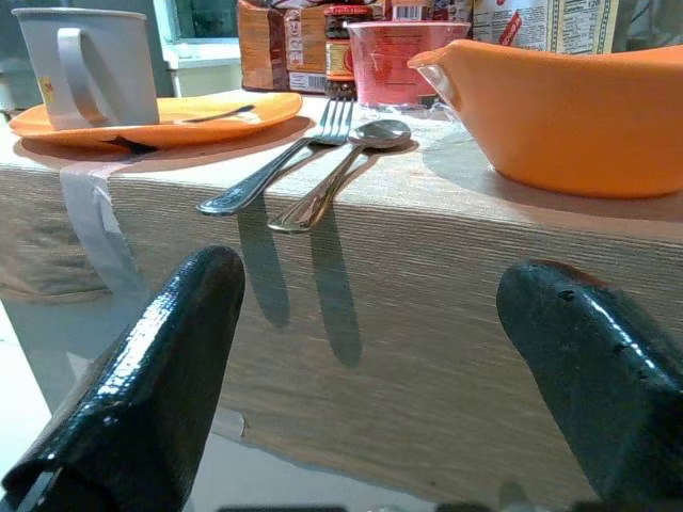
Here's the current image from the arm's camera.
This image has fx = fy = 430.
[request] Estimate the camera's range to point (247, 479). I need it in cm.
[reply] 36.5 centimeters
[request] If I drew a straight line from point (247, 479) to point (414, 128), how long would it be? I need it in cm.
[reply] 32.9 centimeters
[request] Can you estimate how far point (257, 408) is from point (172, 484)? I need it in cm.
[reply] 25.2 centimeters
[request] I'm wondering how far point (229, 178) is from point (437, 350). I need it in cm.
[reply] 14.0 centimeters
[request] From this vantage point, how far off is point (257, 408)? I need it in cm.
[reply] 30.6 centimeters
[request] Distance of point (414, 128) from the lens? I need it in cm.
[reply] 36.1 centimeters
[request] Range to point (350, 64)? I need it in cm.
[reply] 54.8 centimeters
[request] Is point (172, 484) farther from the camera than point (229, 178)? (yes/no)
[reply] No
